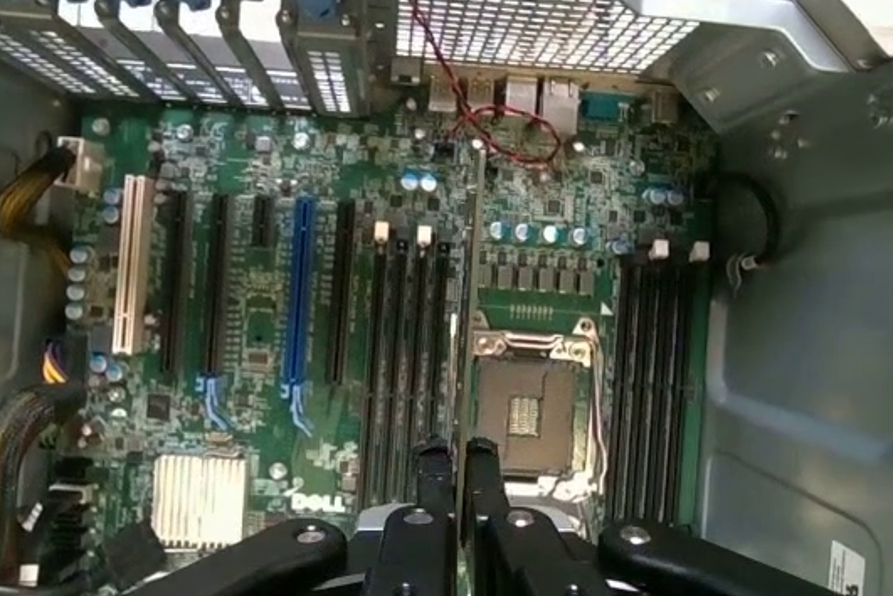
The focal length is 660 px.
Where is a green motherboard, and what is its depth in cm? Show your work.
Pixel: (342, 288)
Opposite edges: (81, 338), (615, 322)
Apparent size = √((615 - 81)² + (338 - 322)²) = 534 px
True size ≈ 26.6 cm
Distance from the camera = focal length × true size / apparent size = 660 × 26.6 / 534 = 32.9 cm
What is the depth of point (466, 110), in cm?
32.1
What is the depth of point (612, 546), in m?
0.102
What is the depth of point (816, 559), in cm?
24.2
